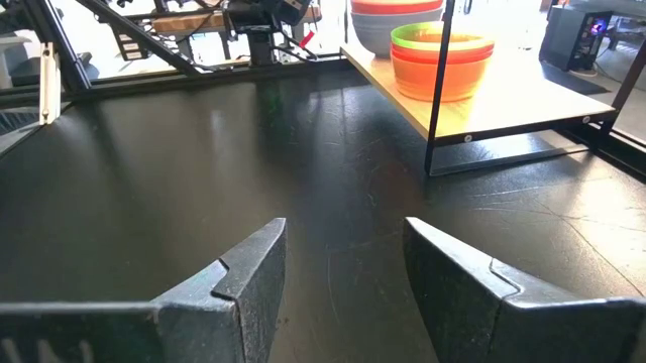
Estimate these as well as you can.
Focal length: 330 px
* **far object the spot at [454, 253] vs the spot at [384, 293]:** the spot at [384, 293]
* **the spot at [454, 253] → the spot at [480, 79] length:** 35.7 cm
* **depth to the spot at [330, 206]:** 30.2 cm
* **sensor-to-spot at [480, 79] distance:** 37.2 cm
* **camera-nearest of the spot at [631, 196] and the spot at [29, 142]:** the spot at [631, 196]
